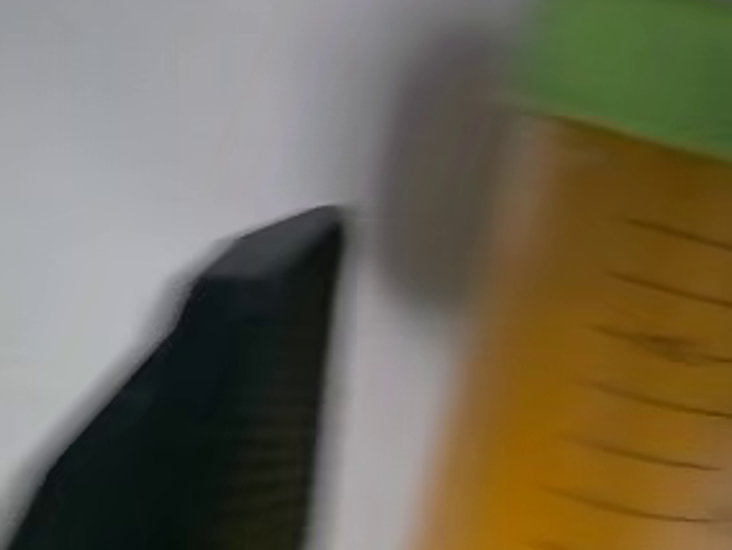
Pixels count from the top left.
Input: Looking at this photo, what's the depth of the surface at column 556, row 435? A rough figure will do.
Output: 10 cm
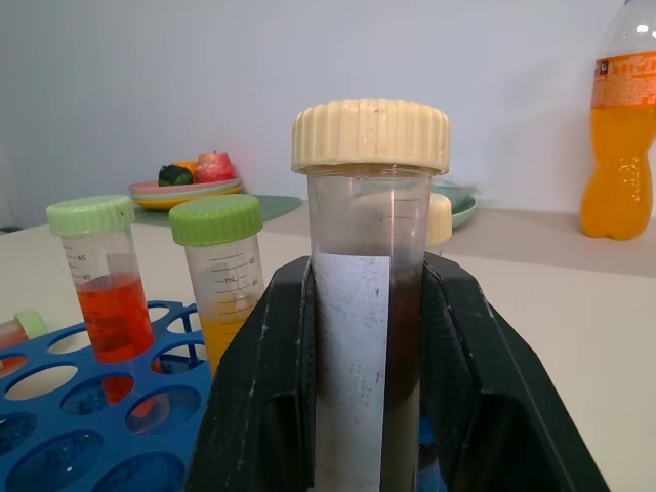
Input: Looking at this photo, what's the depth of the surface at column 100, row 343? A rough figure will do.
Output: 19 cm
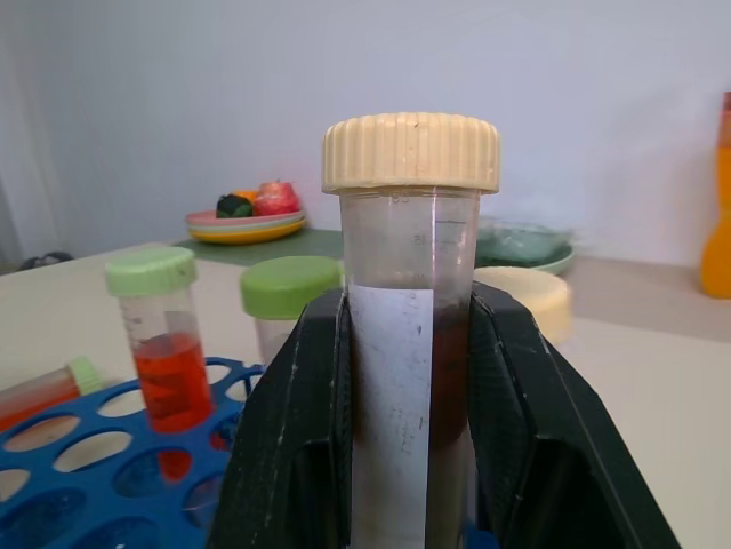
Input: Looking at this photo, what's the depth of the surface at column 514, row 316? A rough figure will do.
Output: 8 cm
